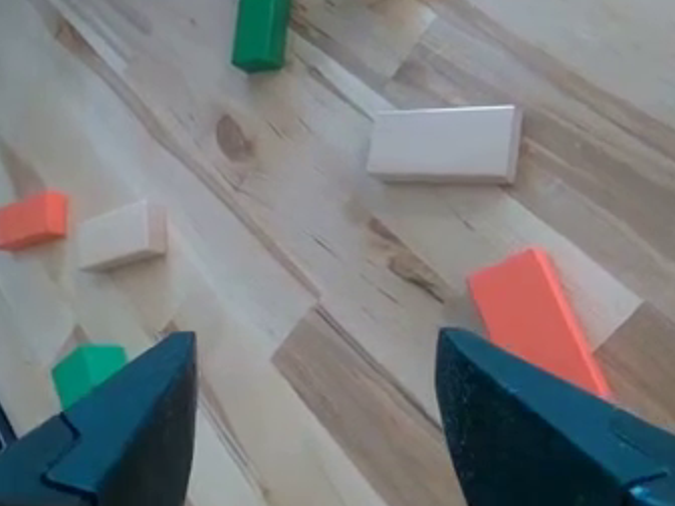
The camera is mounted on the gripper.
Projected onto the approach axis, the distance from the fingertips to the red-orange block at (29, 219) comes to 31.9cm.
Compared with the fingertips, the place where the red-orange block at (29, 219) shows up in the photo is higher.
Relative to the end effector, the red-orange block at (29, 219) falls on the left.
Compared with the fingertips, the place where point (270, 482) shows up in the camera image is lower.
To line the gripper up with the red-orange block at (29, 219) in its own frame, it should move 16.7cm to the left and 8.1cm down.
